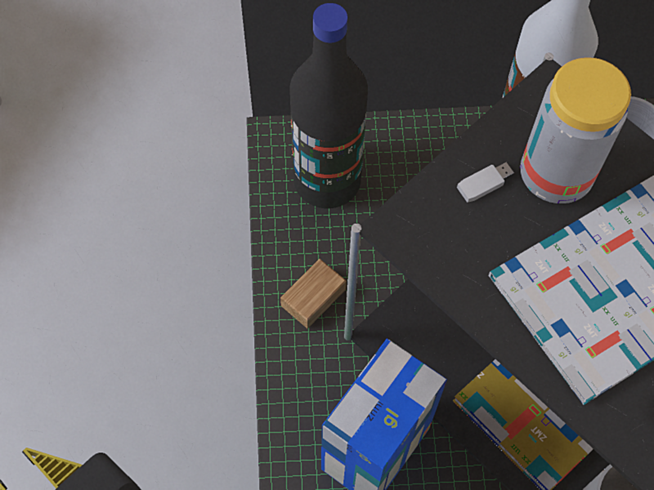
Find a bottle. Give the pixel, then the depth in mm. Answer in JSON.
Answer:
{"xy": [328, 115], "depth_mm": 1032}

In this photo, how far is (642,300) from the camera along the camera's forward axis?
86.6 cm

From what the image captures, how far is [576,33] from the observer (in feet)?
3.41

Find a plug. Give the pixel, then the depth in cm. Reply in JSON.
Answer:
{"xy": [484, 181], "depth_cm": 91.0}

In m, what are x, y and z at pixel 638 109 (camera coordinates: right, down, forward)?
(0.338, -0.147, 1.177)

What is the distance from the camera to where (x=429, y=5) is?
5.213ft

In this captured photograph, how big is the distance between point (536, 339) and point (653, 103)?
0.52m

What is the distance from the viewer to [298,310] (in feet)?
3.70

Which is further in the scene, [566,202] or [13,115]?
[13,115]

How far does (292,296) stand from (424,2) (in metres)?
0.63

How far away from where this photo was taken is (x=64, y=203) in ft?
6.26

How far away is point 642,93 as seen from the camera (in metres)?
1.85

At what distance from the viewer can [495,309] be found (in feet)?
2.86

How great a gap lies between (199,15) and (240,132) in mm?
273

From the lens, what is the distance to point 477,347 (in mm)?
1134

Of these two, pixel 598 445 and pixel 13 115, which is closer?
pixel 598 445

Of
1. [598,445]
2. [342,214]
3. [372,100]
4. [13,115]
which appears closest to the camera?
[598,445]

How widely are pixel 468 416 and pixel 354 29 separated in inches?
28.96

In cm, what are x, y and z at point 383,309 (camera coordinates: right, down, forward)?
(6.0, 6.8, 115.1)
